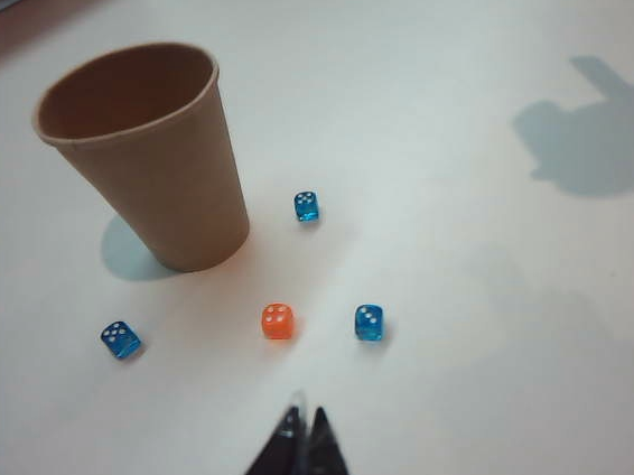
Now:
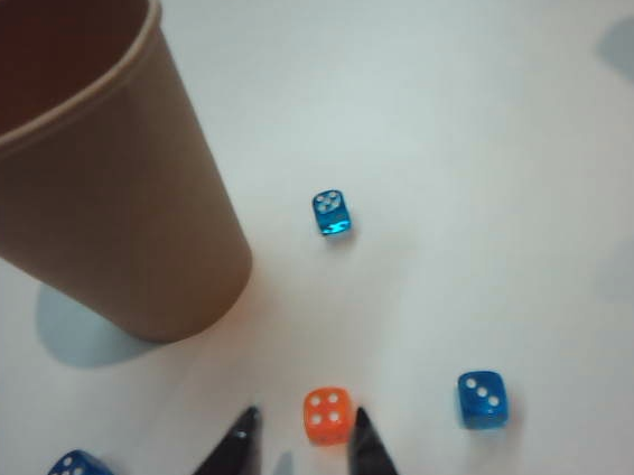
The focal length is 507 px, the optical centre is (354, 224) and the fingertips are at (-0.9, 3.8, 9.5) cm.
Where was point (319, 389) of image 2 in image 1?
[275, 303]
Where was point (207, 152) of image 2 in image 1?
[231, 154]
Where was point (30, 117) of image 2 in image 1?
[139, 123]
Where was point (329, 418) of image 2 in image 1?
[277, 319]
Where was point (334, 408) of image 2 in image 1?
[280, 314]
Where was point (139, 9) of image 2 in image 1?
[207, 70]
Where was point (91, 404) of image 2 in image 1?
[131, 301]
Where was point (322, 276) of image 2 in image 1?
[293, 245]
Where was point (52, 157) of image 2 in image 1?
[149, 145]
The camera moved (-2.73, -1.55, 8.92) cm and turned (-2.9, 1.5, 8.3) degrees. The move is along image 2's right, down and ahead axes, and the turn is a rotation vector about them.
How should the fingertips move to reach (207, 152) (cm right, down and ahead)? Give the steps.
Same point in image 1: (231, 154)
Lens distortion: small
With the camera's turn undone = (231, 154) rotated by (2.9, -1.5, -8.3) degrees = (205, 147)
Disparity in y = 147 - 152 = -5 px, too small to triangulate
Depth by eye ~ 14.7 cm
Right of the camera = (x - centre x) * depth / focal length = (207 - 354) * 14.7 / 507 = -4.3 cm
Down from the camera = (y - centre y) * depth / focal length = (152 - 224) * 14.7 / 507 = -2.1 cm
Offset = (right, down, depth) - fingertips = (-4.3, -2.1, 14.7) - (-0.9, 3.8, 9.5) = (-3.4, -5.9, 5.2) cm
Would the fingertips close on that exact spot? no
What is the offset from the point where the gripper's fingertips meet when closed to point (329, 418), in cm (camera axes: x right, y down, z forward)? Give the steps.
Same point in image 1: (277, 319)
Lens distortion: small
With the camera's turn undone = (277, 319) rotated by (2.9, -1.5, -8.3) degrees = (277, 304)
Disparity in y = 304 - 418 = -114 px
Pixels from centre = 304 - 224 = 80 px
Depth = (focal length * move down - pixels from centre * move ahead) / disparity = (507 * (-1.55) - 80 * 8.92) / (-114) = (-785.85 - 713.6) / (-114) = -1499.45 / (-114) = 13.2 cm
Right of the camera = (x - centre x) * depth / focal length = (329 - 354) * 13.2 / 507 = -0.7 cm
Down from the camera = (y - centre y) * depth / focal length = (418 - 224) * 13.2 / 507 = 5.1 cm
Offset = (right, down, depth) - fingertips = (-0.7, 5.1, 13.2) - (-0.9, 3.8, 9.5) = (0.2, 1.3, 3.7) cm
Would the fingertips close on that exact spot? no
